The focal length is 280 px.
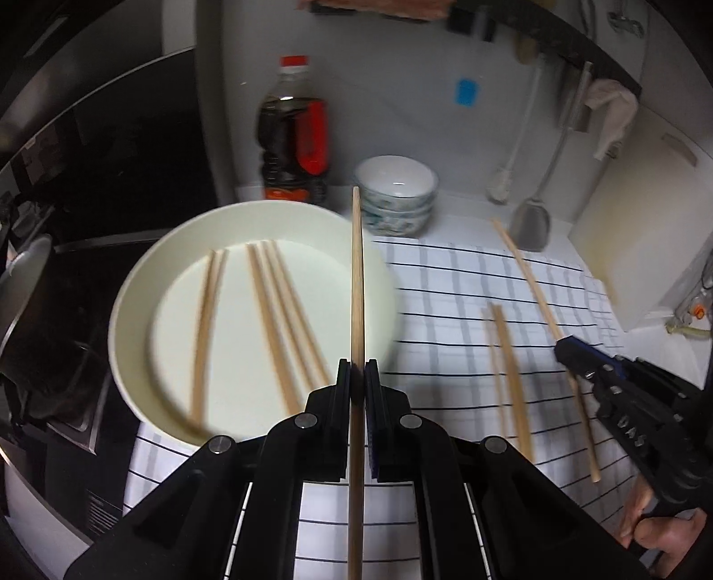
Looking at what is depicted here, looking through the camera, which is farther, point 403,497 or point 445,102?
point 445,102

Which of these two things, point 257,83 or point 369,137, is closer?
point 257,83

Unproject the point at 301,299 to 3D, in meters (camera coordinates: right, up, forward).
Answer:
(-0.061, -0.011, 0.302)

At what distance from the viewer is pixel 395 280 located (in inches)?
14.24

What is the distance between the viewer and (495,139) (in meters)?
0.374

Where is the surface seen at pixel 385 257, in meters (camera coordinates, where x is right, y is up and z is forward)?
(0.040, 0.045, 0.379)

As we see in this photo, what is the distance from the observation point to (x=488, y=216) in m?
0.484

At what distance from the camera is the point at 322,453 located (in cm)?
7.0

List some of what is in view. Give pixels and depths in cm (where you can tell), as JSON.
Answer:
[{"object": "sauce bottle", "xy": [292, 146], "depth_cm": 30.4}, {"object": "single chopstick", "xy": [356, 285]}, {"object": "cream bowl", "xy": [132, 285], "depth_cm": 23.2}, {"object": "metal spatula", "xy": [531, 222], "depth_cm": 39.4}]

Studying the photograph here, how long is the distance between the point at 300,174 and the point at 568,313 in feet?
1.512

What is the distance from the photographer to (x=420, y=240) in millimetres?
400

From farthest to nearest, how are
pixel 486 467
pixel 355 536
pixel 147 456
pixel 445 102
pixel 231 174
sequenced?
pixel 231 174, pixel 445 102, pixel 147 456, pixel 355 536, pixel 486 467

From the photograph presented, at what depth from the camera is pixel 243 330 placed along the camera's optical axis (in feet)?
0.885

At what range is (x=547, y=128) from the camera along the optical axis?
333 millimetres

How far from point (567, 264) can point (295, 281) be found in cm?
46.7

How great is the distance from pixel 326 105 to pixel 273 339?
33.8 cm

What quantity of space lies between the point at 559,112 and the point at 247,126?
524 mm

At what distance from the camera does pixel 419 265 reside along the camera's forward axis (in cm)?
37.5
